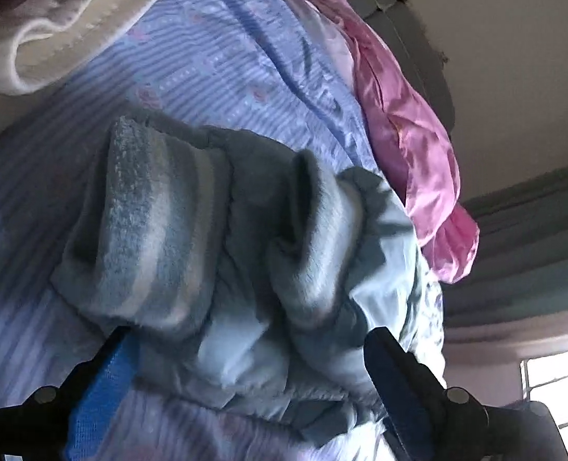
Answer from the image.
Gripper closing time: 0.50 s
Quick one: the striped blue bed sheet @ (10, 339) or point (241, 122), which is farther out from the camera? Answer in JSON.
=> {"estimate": "point (241, 122)"}
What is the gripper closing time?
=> The gripper closing time is 0.50 s.
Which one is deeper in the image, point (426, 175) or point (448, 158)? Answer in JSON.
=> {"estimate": "point (448, 158)"}
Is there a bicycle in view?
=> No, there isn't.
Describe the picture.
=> A crumpled grey-blue cloth item with striped bands lies on a blue striped floral cover, with shiny pink fabric behind it and gripper fingers at the bottom.
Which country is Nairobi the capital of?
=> Nairobi is the capital of Kenya.
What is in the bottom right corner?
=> A bright window.
